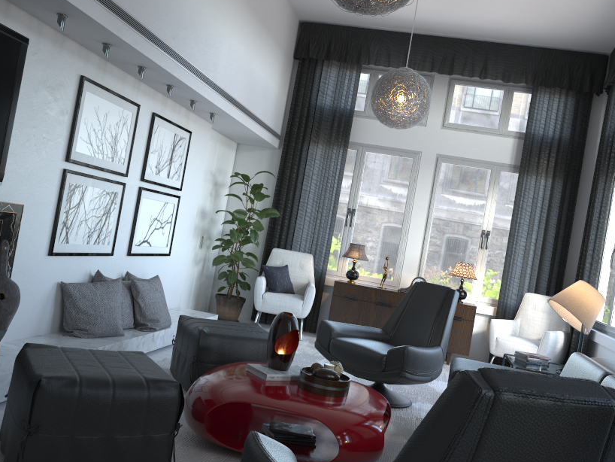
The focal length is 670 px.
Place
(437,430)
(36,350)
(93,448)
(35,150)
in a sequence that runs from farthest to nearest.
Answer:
(35,150), (36,350), (93,448), (437,430)

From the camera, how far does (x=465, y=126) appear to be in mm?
6963

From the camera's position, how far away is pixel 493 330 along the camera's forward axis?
244 inches

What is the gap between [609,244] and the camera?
6.18 meters

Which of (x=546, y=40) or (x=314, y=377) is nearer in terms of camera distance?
(x=314, y=377)

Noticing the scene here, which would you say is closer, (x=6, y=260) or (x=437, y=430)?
(x=437, y=430)

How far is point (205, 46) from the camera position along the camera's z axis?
475cm

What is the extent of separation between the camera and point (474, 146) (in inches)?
273

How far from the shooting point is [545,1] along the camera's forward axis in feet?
18.4

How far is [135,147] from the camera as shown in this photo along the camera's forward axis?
481cm

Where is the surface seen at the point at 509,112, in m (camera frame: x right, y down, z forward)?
(2.10, -1.23, 6.89)

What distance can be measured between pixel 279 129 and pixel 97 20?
3931 millimetres

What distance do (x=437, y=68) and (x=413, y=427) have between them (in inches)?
162

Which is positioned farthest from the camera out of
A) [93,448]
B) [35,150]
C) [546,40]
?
[546,40]

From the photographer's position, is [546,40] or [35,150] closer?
[35,150]

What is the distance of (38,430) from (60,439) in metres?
0.08

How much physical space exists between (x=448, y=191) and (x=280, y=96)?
203cm

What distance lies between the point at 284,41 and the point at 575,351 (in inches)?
161

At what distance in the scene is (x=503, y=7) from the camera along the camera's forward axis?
5.90m

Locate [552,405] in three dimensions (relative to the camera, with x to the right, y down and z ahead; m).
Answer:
(0.46, 0.33, 1.25)

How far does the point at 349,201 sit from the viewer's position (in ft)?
23.5

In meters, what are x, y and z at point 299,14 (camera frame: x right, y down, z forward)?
(-0.08, -2.30, 7.04)

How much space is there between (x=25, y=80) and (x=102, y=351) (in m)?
1.55
